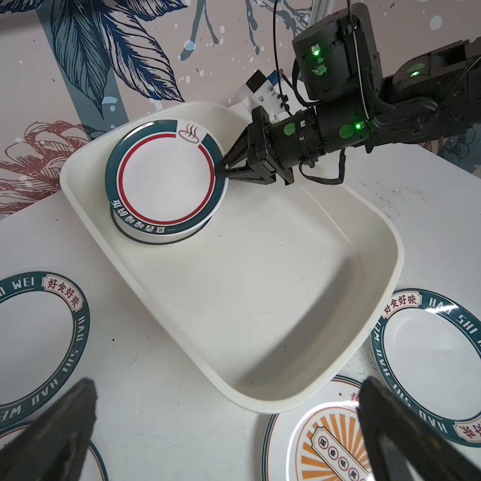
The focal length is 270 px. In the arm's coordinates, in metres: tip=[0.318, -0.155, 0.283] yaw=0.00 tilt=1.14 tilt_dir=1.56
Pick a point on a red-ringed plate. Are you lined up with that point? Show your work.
Red-ringed plate: pixel (166, 178)
Where the gripper would land if lowered straight down: (216, 442)
Gap right in the image ≈ -0.084 m
Gap up in the image ≈ 0.310 m
Image right, in the arm's axes = (cos(yaw), sin(yaw)) = (cos(0.00), sin(0.00)) = (1.000, 0.000)
Image up, in the arm's axes = (-sin(yaw), cos(yaw)) = (0.000, 1.000)
Move = gap right * image right + gap up * image up = -0.084 * (1.000, 0.000) + 0.310 * (0.000, 1.000) = (-0.084, 0.310) m
New position = tip + move = (0.318, -0.155) + (-0.084, 0.310) = (0.234, 0.155) m
Distance to move = sqrt((-0.084)^2 + 0.310^2) = 0.321 m
Lined up (within 0.02 m)? 0.321 >= 0.02, so no
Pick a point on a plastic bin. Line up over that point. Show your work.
Plastic bin: pixel (259, 300)
Where the gripper would land if lowered straight down: (216, 442)
Gap right in the image ≈ 0.061 m
Gap up in the image ≈ 0.159 m
Image right, in the arm's axes = (cos(yaw), sin(yaw)) = (cos(0.00), sin(0.00)) = (1.000, 0.000)
Image up, in the arm's axes = (-sin(yaw), cos(yaw)) = (0.000, 1.000)
Move = gap right * image right + gap up * image up = 0.061 * (1.000, 0.000) + 0.159 * (0.000, 1.000) = (0.061, 0.159) m
New position = tip + move = (0.318, -0.155) + (0.061, 0.159) = (0.379, 0.004) m
Distance to move = sqrt(0.061^2 + 0.159^2) = 0.170 m
Lined up already (within 0.02 m)? 0.170 >= 0.02, so no
